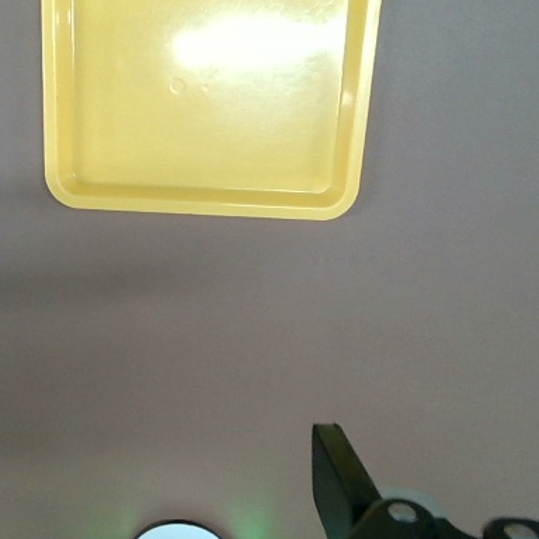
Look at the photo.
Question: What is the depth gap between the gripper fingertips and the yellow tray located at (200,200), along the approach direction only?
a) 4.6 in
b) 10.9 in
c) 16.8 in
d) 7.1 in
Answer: c) 16.8 in

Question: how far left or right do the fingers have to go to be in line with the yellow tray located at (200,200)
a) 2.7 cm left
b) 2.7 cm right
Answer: b) 2.7 cm right

